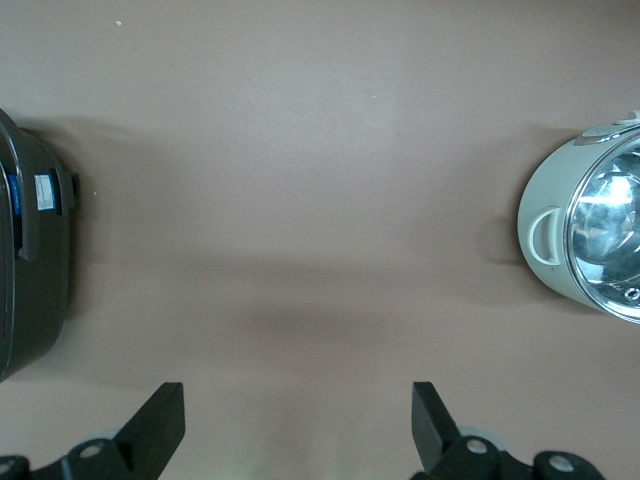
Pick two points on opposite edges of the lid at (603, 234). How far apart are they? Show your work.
True span: about 18.1 cm
Edge pixels: (603, 157), (603, 307)
Apparent span = 307 - 157 = 150 px
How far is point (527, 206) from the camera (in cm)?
53.1
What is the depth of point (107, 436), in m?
0.64
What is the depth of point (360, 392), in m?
0.63
